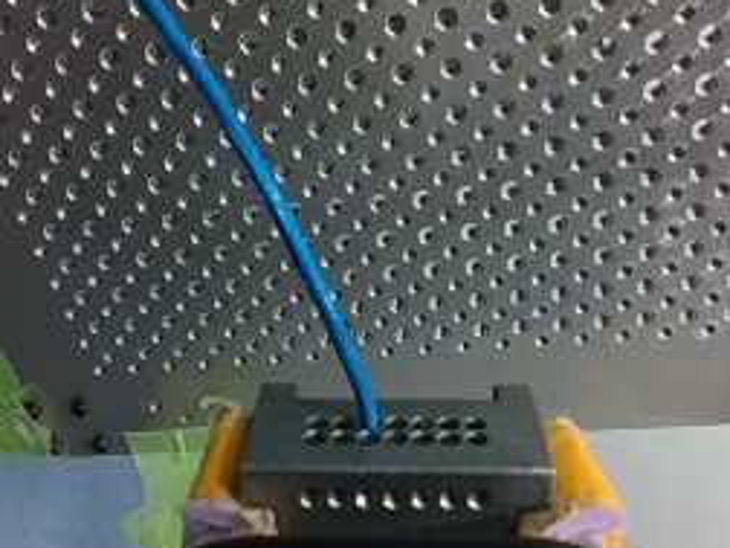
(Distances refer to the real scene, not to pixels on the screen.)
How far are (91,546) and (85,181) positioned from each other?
351 millimetres

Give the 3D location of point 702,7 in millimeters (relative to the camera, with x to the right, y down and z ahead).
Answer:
(125, -98, 325)

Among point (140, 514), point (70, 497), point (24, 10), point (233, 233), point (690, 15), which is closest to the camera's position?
point (690, 15)

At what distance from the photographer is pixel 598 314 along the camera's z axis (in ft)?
1.36

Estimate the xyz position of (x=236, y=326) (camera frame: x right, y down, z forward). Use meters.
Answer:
(-0.065, 0.026, 0.442)

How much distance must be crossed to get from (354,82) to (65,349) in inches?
8.64

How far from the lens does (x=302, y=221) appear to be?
0.40 meters

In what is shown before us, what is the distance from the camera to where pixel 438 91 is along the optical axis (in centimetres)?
35.6

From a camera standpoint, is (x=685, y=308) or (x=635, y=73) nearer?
(x=635, y=73)

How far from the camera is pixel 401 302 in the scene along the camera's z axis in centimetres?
42.7

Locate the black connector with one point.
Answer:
(392, 445)

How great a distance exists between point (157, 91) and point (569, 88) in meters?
0.17

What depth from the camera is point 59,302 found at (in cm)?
44.5

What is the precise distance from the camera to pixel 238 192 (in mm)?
394

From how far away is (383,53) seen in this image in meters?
0.35

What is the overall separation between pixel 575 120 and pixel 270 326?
180 millimetres

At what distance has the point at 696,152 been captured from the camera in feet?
1.18

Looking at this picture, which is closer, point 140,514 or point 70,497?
point 140,514
